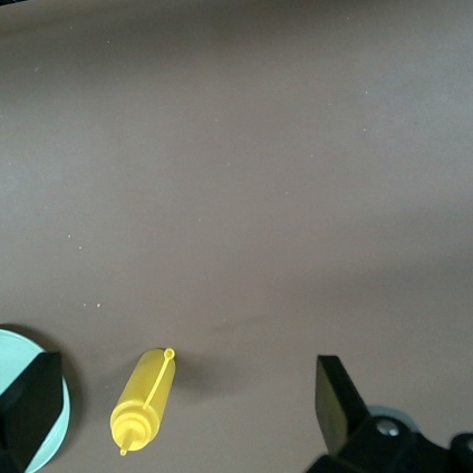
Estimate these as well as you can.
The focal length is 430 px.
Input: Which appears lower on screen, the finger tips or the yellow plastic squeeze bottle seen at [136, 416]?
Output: The yellow plastic squeeze bottle seen at [136, 416].
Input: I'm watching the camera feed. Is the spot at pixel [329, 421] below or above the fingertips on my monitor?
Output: Below.
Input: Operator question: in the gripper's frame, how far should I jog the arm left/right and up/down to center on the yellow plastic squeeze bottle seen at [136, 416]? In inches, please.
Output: 2.7 inches left / 6.5 inches down.
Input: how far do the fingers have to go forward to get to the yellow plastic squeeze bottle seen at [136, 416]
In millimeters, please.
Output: 223 millimeters.
